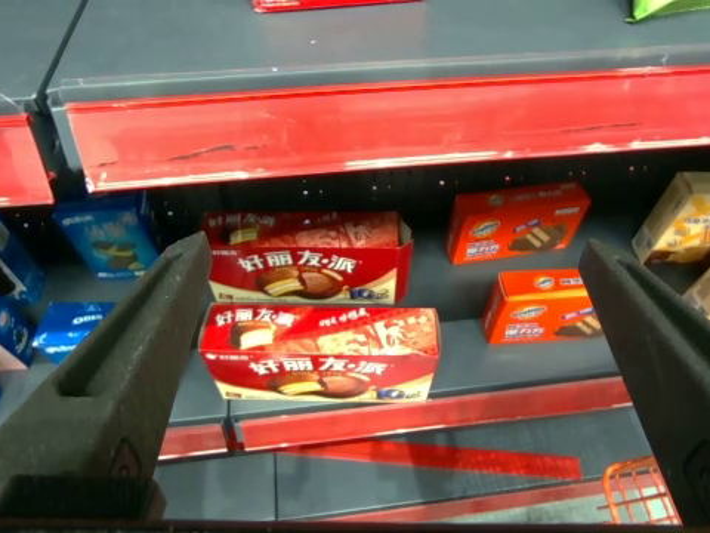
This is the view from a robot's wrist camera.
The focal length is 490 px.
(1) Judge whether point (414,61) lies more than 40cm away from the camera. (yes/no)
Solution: no
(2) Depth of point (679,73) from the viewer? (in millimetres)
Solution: 247mm
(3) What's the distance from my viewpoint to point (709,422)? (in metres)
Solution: 0.078m
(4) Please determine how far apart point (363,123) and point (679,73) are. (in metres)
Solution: 0.168m
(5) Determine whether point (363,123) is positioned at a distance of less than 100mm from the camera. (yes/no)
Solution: no
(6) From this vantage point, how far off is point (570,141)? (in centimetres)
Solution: 26.7cm
